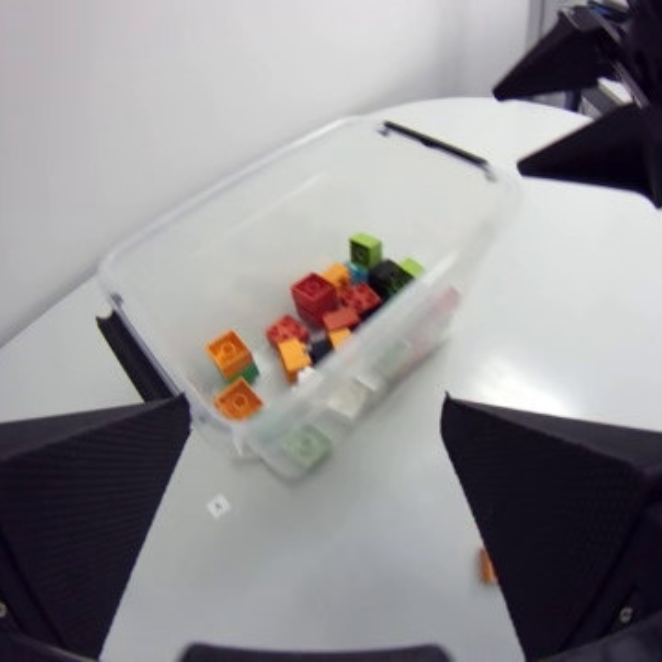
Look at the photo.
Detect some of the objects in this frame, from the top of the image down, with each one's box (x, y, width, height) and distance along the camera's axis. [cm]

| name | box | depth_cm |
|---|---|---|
| clear plastic container | [99, 118, 421, 360] | 35.2 |
| green toy block | [349, 234, 33, 34] | 42.7 |
| orange toy block | [322, 263, 27, 31] | 43.5 |
| red toy block | [291, 272, 47, 52] | 40.1 |
| red toy block | [342, 283, 39, 35] | 42.4 |
| red toy block | [322, 307, 38, 24] | 39.8 |
| red toy block | [267, 314, 42, 32] | 41.2 |
| orange toy block | [206, 331, 46, 48] | 37.2 |
| orange toy block | [278, 338, 35, 44] | 37.5 |
| orange toy block | [213, 379, 50, 42] | 36.2 |

